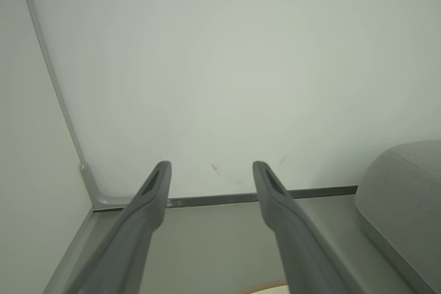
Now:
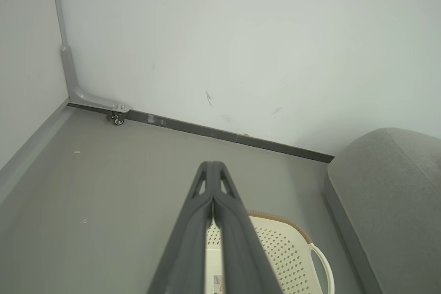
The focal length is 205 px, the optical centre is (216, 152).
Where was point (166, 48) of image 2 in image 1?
[166, 141]
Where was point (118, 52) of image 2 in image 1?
[128, 156]
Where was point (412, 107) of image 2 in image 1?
[410, 116]
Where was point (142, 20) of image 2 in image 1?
[142, 126]
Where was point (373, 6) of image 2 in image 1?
[329, 53]
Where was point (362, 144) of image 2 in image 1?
[376, 170]
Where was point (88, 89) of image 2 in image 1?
[109, 194]
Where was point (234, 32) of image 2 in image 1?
[219, 111]
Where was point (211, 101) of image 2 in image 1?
[218, 171]
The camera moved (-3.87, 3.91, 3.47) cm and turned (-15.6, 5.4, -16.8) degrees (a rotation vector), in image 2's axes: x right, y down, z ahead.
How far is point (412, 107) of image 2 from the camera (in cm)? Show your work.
In image 1: (410, 116)
Lens distortion: too large to triangulate
Estimated depth ≈ 77.2 cm
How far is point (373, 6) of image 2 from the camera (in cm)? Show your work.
In image 1: (329, 53)
Lens distortion: too large to triangulate
Estimated depth ≈ 56.4 cm
